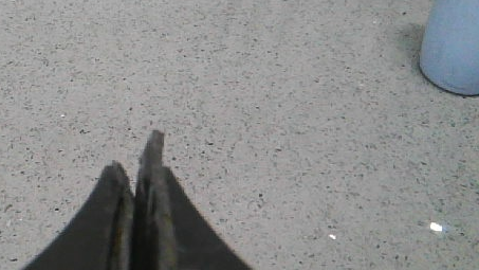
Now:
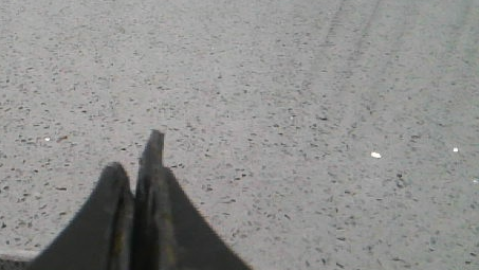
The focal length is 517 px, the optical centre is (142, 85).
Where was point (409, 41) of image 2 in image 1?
[292, 26]
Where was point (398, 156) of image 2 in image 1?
[264, 171]
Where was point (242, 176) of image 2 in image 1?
hidden
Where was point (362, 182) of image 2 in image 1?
[234, 205]
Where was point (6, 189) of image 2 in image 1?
out of view
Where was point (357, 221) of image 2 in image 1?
hidden
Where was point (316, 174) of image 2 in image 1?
[202, 203]
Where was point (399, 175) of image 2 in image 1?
[262, 192]
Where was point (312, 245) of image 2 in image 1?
out of view
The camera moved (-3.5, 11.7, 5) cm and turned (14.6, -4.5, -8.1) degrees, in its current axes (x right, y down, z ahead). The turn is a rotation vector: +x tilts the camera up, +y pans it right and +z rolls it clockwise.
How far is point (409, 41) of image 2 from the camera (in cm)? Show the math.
In image 1: (292, 26)
Lens distortion: small
With the camera's turn undone = (292, 26) rotated by (-14.6, 4.5, 8.1) degrees = (336, 184)
Parallax in y = 184 - 41 = 143 px
Pixels from centre = 184 - 85 = 99 px
Depth = (focal length * move down - pixels from centre * move ahead) / parallax = (517 * 11.7 - 99 * 5) / 143 = (6048.9 - 495) / 143 = 5553.9 / 143 = 38.8 cm
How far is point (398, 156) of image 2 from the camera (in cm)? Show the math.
In image 1: (264, 171)
Lens distortion: small
With the camera's turn undone = (264, 171) rotated by (-14.6, 4.5, 8.1) degrees = (295, 341)
Parallax in y = 341 - 156 = 185 px
Pixels from centre = 341 - 85 = 256 px
Depth = (focal length * move down - pixels from centre * move ahead) / parallax = (517 * 11.7 - 256 * 5) / 185 = (6048.9 - 1280) / 185 = 4768.9 / 185 = 25.8 cm
